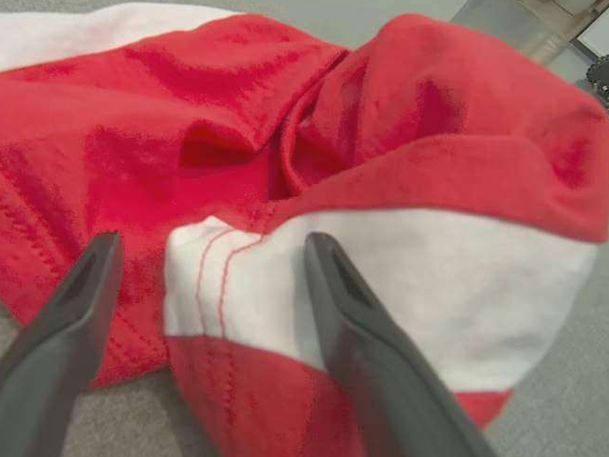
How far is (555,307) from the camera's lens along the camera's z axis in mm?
115

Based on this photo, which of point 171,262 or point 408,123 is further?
point 408,123

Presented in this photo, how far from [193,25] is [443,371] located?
153mm

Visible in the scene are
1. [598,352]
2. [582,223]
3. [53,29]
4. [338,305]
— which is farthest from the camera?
[598,352]

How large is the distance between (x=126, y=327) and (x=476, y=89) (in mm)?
104

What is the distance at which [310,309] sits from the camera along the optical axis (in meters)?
0.098

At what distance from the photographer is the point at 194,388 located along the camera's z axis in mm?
99

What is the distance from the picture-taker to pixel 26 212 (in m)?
0.094

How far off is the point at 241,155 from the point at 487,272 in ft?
0.260

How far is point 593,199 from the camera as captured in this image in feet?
0.404

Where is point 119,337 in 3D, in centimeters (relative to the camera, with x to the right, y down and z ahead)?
(-4.3, 2.6, 10.2)

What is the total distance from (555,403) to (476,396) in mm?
130

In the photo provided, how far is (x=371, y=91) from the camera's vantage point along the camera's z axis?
0.457ft

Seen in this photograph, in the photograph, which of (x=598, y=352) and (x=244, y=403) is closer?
(x=244, y=403)

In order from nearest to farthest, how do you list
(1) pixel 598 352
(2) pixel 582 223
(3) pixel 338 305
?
1. (3) pixel 338 305
2. (2) pixel 582 223
3. (1) pixel 598 352

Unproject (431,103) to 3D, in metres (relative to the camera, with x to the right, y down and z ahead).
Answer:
(0.032, -0.033, 0.130)

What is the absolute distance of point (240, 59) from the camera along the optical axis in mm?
163

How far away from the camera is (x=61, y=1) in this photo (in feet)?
0.612

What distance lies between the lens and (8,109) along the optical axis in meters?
0.098

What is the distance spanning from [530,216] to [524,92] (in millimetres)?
39

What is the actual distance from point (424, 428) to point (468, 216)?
0.167ft

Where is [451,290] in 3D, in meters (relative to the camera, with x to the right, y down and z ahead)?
(0.030, 0.013, 0.103)
